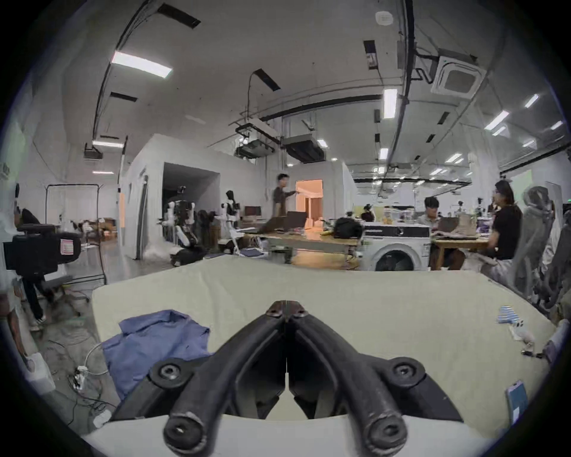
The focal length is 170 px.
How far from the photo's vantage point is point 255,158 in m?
6.601

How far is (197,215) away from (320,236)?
4.433m

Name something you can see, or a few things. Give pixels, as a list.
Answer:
- phone [516,400]
- power strip [80,376]

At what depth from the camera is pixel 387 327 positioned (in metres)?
0.401

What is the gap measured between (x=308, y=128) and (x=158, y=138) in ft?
21.034

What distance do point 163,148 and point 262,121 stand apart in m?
2.693

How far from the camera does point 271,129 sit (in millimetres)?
4337

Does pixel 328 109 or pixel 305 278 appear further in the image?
pixel 328 109

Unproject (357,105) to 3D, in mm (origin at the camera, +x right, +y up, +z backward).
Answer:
(2807, 4777, -5008)

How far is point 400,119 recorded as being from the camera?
3324 millimetres

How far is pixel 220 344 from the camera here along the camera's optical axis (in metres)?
0.356

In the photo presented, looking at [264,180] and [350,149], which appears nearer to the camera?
[264,180]

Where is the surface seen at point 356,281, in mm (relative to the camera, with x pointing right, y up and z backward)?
(389, -287, -842)

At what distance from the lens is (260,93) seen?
4.674 meters

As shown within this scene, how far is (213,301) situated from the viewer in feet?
1.912

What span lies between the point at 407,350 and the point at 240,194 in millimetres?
5900

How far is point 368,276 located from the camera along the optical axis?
0.906m
